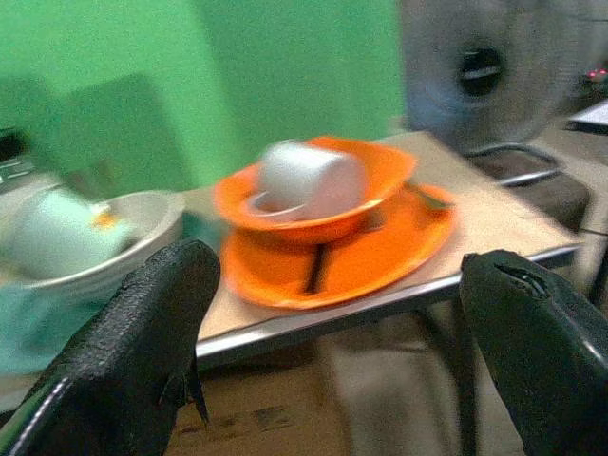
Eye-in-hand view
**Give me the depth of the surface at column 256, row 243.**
39.3 cm

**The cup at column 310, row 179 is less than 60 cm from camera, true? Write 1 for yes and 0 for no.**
1

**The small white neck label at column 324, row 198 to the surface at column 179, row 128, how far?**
not in frame

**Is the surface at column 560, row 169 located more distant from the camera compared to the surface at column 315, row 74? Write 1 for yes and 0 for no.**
1

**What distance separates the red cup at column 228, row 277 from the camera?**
not in this picture

